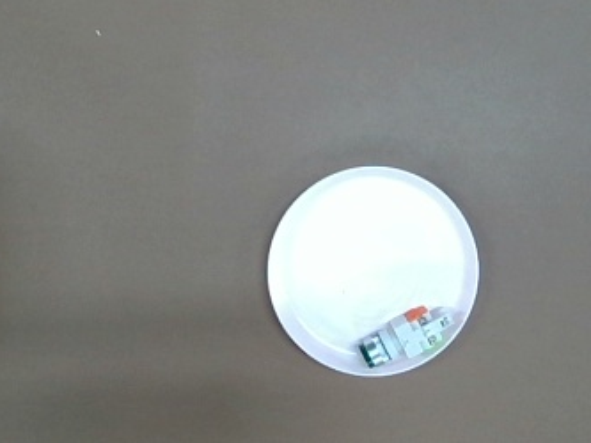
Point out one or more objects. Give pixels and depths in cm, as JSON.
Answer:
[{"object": "white plate", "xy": [352, 247], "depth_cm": 61.1}]

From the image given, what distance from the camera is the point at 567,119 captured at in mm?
608

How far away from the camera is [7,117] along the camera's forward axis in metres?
0.62

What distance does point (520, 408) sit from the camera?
0.61 metres

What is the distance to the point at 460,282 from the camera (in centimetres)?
60.6

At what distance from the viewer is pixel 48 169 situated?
2.043ft

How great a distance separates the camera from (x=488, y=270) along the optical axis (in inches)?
24.13

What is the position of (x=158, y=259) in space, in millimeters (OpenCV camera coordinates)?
(-123, 35, 622)

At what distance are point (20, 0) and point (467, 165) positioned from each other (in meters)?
0.42

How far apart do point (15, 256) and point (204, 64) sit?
9.60 inches

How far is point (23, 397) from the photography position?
2.063 feet

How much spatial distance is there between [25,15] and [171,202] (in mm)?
211

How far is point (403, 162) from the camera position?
613 millimetres

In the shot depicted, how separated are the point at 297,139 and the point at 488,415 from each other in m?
0.30

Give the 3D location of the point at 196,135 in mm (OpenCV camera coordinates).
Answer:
(-88, -76, 618)
